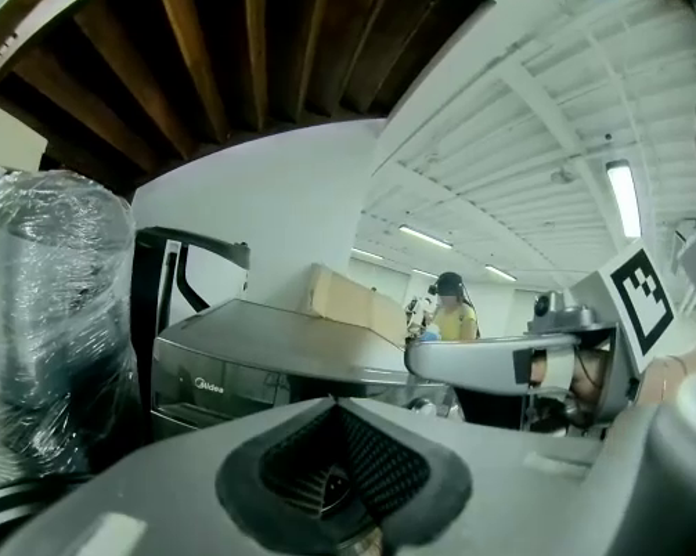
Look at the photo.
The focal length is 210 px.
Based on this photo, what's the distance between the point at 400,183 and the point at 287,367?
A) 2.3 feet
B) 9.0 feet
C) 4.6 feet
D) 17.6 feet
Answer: B)
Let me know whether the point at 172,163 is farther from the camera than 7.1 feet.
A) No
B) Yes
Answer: A)
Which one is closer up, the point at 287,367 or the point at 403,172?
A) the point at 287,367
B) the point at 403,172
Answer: A)
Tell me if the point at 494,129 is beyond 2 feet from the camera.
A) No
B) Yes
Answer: B)
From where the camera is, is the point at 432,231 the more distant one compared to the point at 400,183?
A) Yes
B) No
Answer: A)
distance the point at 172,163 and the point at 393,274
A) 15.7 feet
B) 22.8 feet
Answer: A)
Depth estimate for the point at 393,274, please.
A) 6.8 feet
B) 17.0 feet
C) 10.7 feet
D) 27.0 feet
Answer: B)
